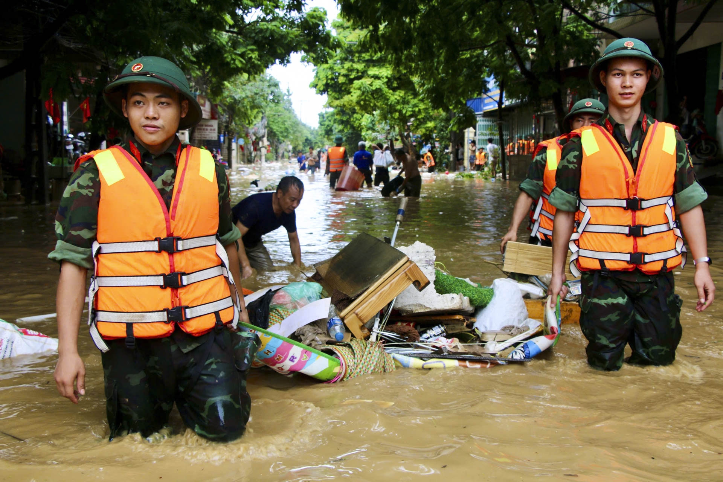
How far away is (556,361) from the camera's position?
168 inches

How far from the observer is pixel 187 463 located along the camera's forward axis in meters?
2.82

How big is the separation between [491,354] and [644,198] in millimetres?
1371

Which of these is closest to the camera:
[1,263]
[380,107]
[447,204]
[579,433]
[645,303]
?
[579,433]

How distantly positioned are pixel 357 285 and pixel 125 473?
230 cm

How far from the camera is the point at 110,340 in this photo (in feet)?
9.16

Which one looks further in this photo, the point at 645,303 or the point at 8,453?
the point at 645,303

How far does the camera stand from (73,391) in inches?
108

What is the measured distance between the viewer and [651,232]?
3604 millimetres

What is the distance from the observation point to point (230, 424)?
291cm

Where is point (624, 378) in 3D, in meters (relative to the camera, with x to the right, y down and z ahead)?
(1.49, 0.78, 3.84)

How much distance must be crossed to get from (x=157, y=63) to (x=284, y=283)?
416 centimetres

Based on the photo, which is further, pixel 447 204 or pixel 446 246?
pixel 447 204

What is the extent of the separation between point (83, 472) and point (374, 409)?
4.67 ft

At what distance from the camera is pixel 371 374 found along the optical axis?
409 centimetres

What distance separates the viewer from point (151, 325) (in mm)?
2736

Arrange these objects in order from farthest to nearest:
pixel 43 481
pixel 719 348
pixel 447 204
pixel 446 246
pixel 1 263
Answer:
1. pixel 447 204
2. pixel 446 246
3. pixel 1 263
4. pixel 719 348
5. pixel 43 481

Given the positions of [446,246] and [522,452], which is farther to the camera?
[446,246]

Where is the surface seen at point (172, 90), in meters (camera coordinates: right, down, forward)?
(-0.80, -0.64, 2.87)

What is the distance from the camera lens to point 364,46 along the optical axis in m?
14.9

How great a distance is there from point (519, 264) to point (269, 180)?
2770cm

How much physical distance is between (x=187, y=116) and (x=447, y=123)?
39823 mm

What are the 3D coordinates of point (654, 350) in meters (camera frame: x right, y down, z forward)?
(1.65, 0.62, 3.81)
